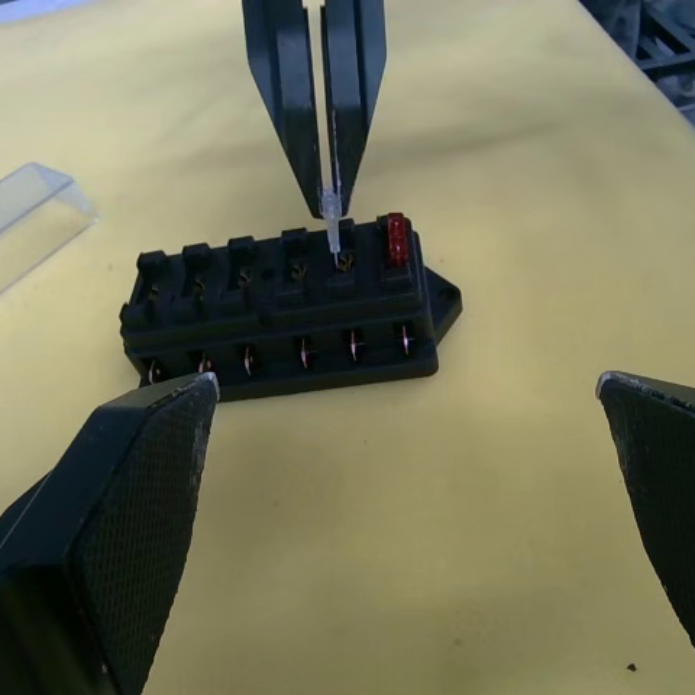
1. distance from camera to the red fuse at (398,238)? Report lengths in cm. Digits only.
15.6
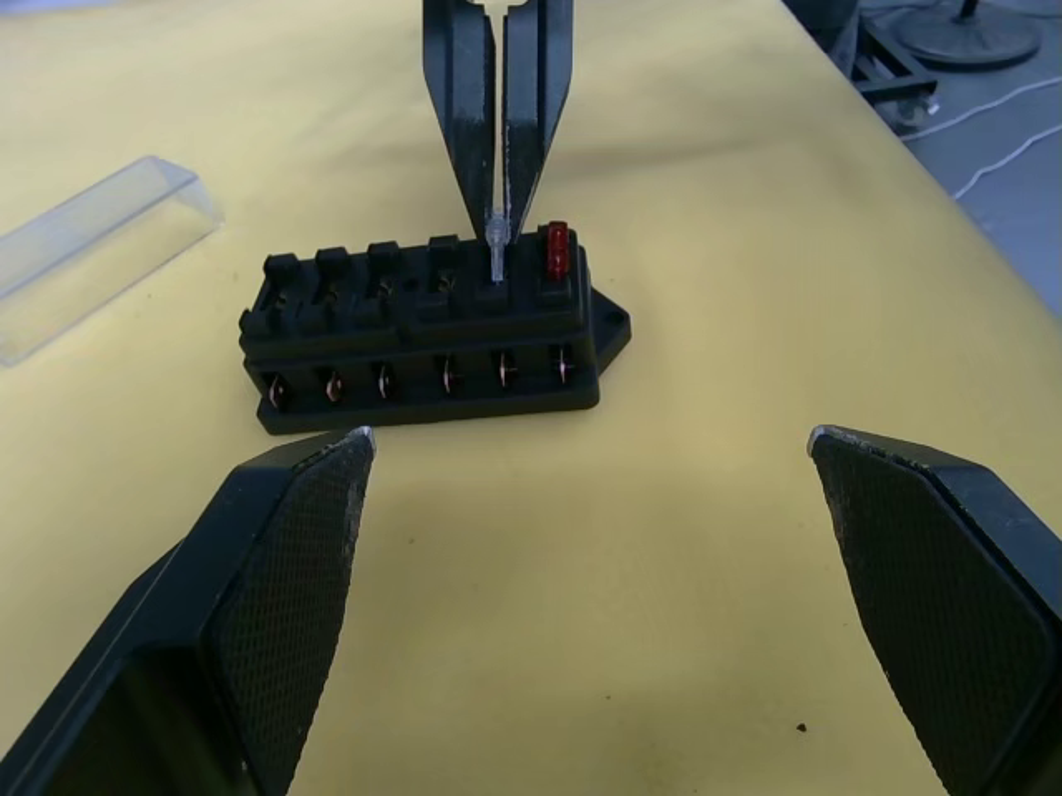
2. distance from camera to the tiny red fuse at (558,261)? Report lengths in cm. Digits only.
15.5
